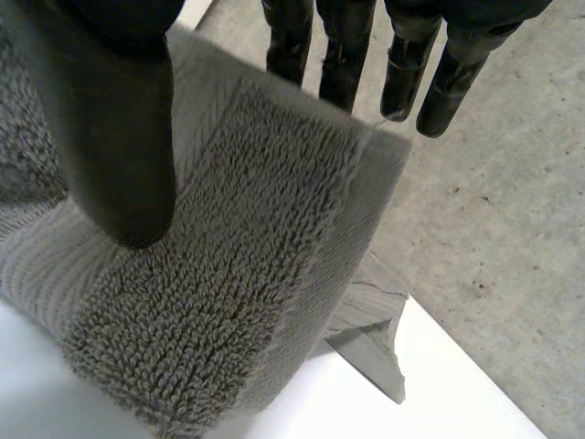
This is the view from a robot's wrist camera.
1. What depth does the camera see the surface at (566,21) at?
0.462m.
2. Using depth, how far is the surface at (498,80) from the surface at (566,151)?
0.131m.
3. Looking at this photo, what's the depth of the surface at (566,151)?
0.446m.
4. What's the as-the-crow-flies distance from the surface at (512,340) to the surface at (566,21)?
0.416m.
